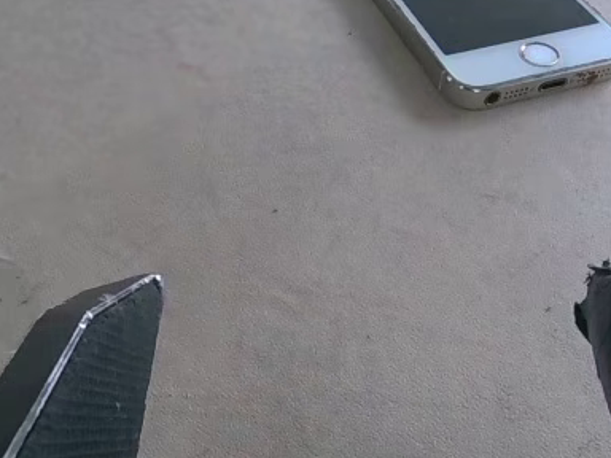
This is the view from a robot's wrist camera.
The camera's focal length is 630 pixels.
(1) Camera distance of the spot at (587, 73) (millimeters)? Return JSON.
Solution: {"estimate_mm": 178}
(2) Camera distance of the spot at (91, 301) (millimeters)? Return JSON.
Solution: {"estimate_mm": 80}
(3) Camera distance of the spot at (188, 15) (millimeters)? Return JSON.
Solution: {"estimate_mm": 204}
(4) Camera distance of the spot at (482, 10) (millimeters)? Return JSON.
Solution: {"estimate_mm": 194}
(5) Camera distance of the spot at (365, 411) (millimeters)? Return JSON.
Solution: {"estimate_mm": 119}
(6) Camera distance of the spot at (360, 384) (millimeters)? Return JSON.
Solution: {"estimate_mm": 123}
